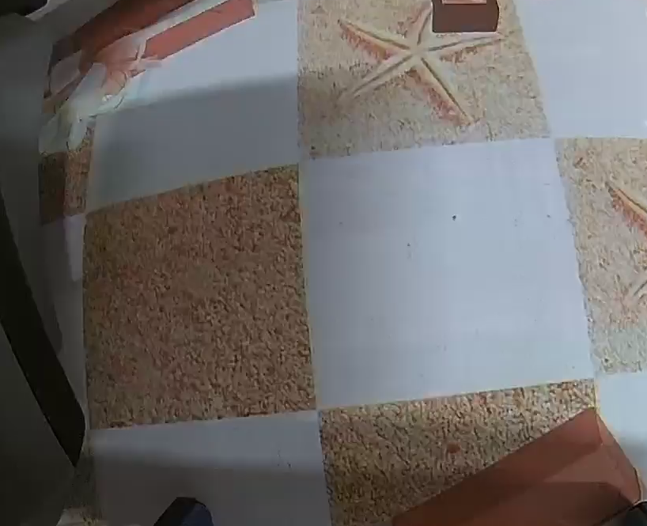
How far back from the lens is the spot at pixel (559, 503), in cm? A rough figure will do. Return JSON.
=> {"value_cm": 9}
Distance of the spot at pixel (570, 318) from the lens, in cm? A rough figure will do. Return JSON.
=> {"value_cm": 10}
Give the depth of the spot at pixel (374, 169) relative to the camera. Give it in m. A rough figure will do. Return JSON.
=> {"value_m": 0.11}
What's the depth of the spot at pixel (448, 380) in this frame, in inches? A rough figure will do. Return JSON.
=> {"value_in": 4}
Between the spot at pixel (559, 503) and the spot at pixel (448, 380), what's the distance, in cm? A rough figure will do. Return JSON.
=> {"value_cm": 4}
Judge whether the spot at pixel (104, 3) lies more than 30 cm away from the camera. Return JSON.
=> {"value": false}
